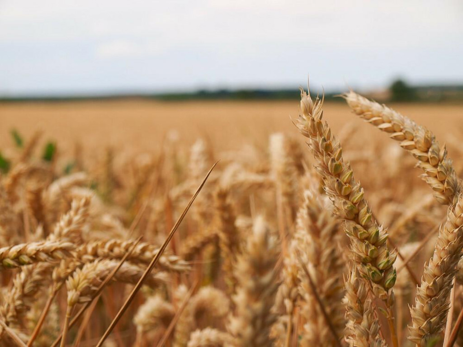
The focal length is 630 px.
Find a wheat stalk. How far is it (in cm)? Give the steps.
Location: (134, 256)
Edge pixels: (77, 247), (187, 263)
Size in pixels = sqrt((187 - 77)^2 + (263 - 247)^2) = 111 px
Real size: about 6.3 cm
Distance from the camera = focal length * real size / size in pixels = 630 * 6.3 / 111 = 35.8 cm
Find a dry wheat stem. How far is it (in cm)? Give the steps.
Location: (349, 203)
Edge pixels: (301, 92), (395, 344)
Size in pixels = sqrt((395 - 301)^2 + (344 - 92)^2) = 269 px
Real size: about 11.7 cm
Distance from the camera = focal length * real size / size in pixels = 630 * 11.7 / 269 = 27.4 cm
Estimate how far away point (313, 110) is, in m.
0.274
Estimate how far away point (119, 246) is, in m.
0.356
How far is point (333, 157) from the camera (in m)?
0.270
